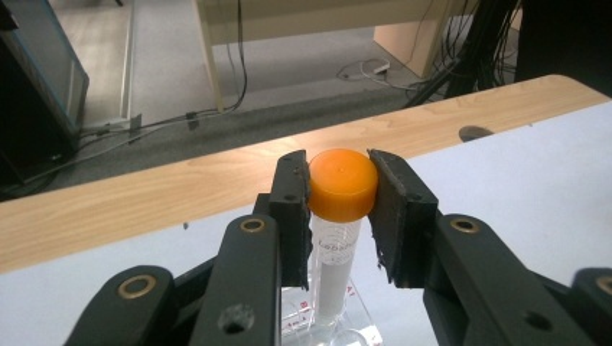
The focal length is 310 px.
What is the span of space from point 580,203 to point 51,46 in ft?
5.443

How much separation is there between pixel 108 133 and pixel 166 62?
687 millimetres

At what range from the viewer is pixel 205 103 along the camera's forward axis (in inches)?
61.96

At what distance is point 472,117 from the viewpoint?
0.412m

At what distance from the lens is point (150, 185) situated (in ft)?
1.051

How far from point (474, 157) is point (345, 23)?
1254 millimetres

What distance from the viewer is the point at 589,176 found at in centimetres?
31.2

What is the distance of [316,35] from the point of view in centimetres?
218.4

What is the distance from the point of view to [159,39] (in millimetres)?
2118

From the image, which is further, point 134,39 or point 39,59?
point 134,39

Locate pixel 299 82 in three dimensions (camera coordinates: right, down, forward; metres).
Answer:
(-0.026, -0.492, 1.721)

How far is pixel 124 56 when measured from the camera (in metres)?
1.921

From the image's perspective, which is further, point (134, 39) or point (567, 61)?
point (134, 39)

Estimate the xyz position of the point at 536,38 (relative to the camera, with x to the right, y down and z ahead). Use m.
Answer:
(0.857, -0.496, 1.144)

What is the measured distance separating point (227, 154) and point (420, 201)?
302 mm

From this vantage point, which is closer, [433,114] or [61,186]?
[433,114]

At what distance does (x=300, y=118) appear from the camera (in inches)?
58.38
